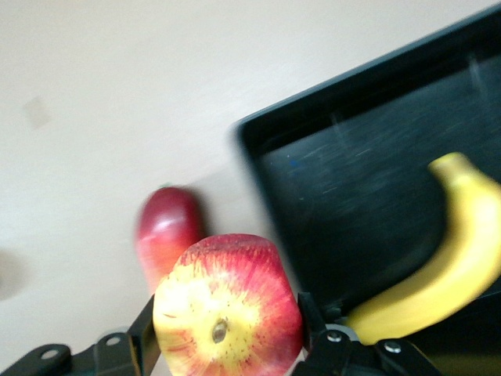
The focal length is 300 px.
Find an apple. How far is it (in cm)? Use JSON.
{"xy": [227, 316], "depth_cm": 13.1}
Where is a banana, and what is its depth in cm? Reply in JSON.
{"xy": [462, 269], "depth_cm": 25.4}
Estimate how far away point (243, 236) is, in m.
0.17
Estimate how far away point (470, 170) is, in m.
0.28
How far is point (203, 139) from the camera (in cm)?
30.7
